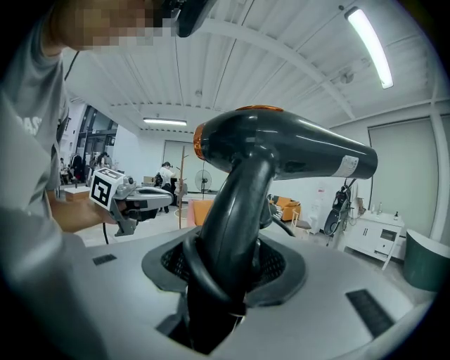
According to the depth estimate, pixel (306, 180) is 2.76 m from the camera.
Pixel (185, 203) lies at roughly 4.30 m from the camera.
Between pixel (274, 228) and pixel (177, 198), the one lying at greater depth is pixel (177, 198).
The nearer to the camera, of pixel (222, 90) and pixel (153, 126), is pixel (222, 90).
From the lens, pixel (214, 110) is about 2.50 m away.
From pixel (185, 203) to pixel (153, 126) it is 3.48 m.
